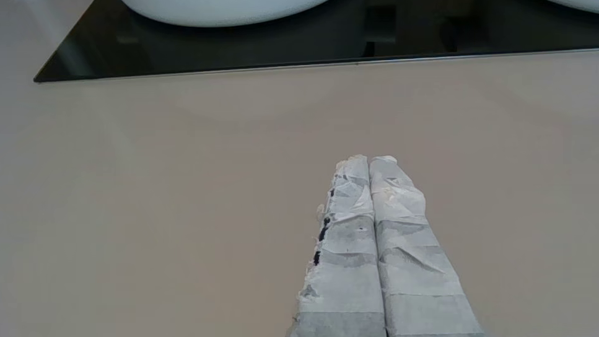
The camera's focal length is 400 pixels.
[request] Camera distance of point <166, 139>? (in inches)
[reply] Point <166, 139> sits about 14.2 in away.
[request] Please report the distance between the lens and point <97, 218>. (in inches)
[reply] The depth is 12.1 in.
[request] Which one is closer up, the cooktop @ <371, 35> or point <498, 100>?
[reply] It looks like point <498, 100> is nearer.
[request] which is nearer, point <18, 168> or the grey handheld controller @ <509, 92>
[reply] This photo doesn't show any grey handheld controller.
